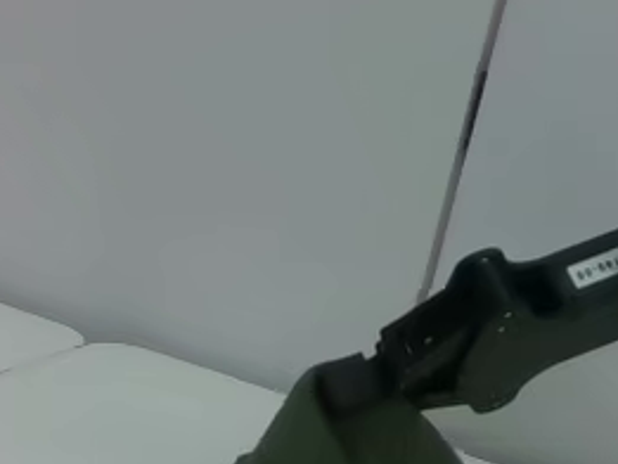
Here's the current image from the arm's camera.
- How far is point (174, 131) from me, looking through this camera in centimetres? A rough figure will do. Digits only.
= 84
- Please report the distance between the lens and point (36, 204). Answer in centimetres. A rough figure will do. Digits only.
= 88
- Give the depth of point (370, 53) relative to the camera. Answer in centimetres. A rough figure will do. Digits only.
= 80
